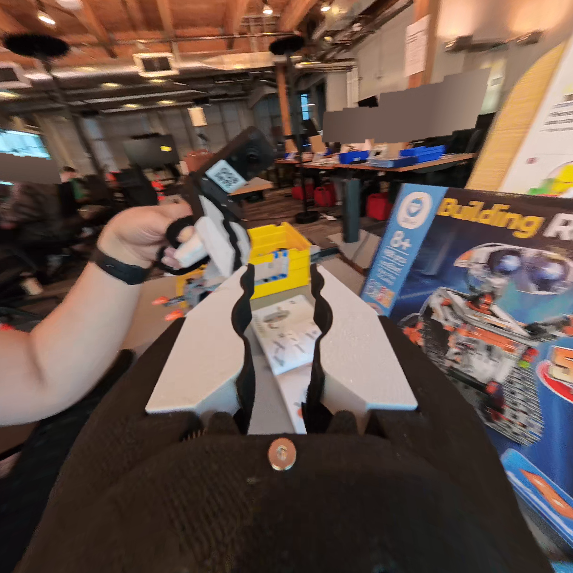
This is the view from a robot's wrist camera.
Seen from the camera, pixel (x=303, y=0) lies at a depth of 434.7 centimetres.
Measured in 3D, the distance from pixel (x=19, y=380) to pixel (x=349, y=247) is 70.9 centimetres.
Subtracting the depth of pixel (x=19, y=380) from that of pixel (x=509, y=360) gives -8.4 centimetres.
